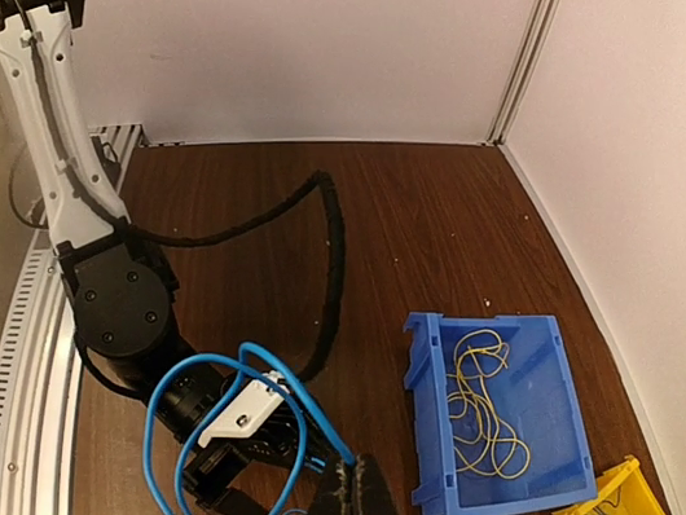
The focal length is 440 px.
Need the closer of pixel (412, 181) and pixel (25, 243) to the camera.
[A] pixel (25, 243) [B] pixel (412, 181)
A
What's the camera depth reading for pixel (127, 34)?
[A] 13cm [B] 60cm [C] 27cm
B
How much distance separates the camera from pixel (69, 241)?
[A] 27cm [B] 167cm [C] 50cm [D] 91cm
A
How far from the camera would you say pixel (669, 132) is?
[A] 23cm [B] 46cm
B
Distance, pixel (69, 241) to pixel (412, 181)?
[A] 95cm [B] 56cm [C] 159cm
B
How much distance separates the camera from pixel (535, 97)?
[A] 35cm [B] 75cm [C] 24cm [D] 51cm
B
